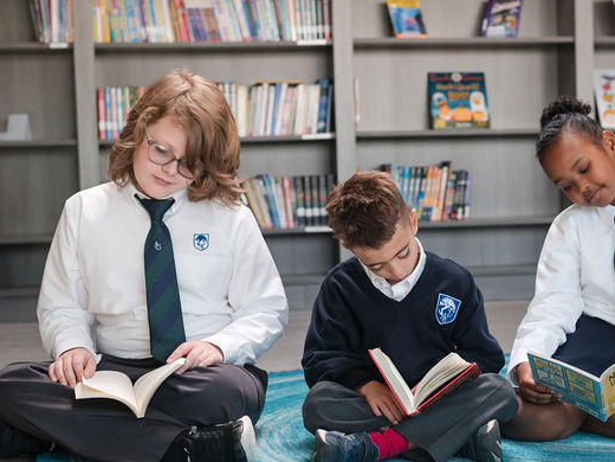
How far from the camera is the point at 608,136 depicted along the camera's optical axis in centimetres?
217

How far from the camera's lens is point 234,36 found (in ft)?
13.6

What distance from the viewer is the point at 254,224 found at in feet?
7.39

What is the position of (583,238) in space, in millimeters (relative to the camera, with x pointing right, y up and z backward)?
(645, -18, -2209)

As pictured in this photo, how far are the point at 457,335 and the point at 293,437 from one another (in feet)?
1.48

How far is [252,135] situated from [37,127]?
0.98 metres

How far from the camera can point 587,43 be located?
13.8 ft

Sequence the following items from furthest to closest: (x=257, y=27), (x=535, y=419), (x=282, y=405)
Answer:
(x=257, y=27) > (x=282, y=405) > (x=535, y=419)

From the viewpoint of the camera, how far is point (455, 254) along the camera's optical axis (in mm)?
4526

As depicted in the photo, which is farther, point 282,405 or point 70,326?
point 282,405

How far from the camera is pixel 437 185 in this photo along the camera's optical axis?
14.0 feet

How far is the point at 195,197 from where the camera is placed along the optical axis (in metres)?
2.19

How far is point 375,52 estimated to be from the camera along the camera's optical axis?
4416 millimetres

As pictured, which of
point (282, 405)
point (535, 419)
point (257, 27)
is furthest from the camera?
point (257, 27)

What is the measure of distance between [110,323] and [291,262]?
90.7 inches

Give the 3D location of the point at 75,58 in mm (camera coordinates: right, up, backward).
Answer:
(-956, 711, -4022)

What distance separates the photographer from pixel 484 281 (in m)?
4.26

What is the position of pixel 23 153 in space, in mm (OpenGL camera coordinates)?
(-1258, 345, -4353)

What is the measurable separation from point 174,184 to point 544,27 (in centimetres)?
283

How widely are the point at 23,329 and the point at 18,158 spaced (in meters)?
0.84

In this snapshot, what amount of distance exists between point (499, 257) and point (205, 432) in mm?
2835

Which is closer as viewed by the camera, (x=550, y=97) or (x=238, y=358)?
(x=238, y=358)

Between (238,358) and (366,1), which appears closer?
(238,358)
